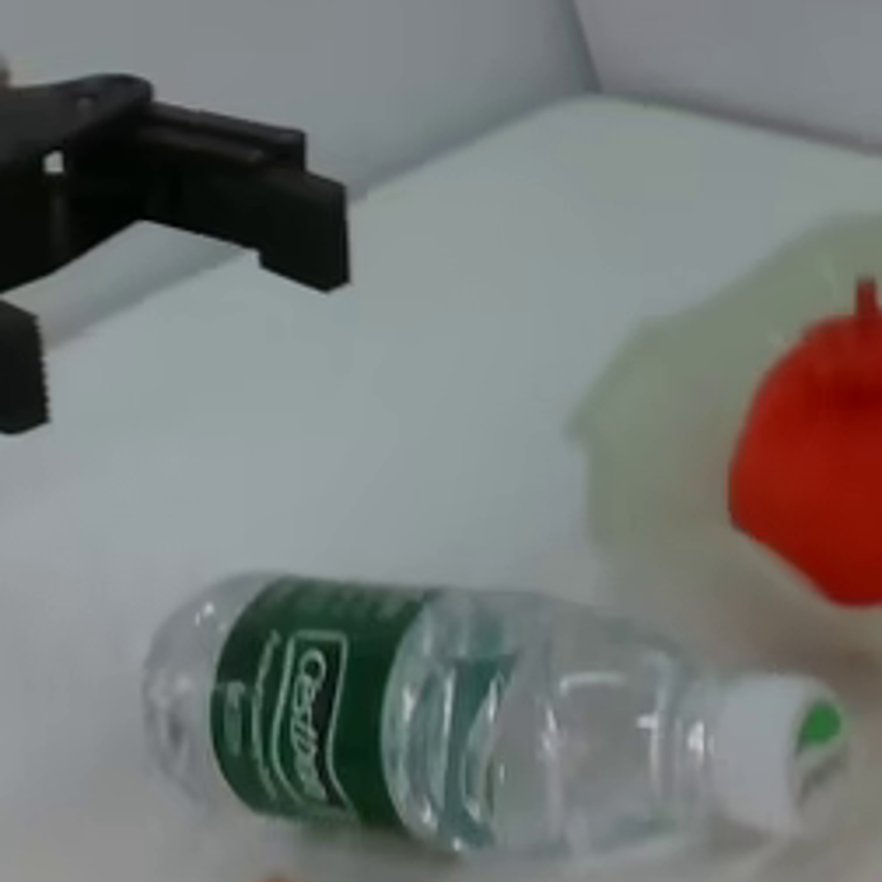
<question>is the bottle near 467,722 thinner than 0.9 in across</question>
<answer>No.</answer>
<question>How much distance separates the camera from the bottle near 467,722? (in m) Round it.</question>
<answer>I'd say 0.48 m.</answer>
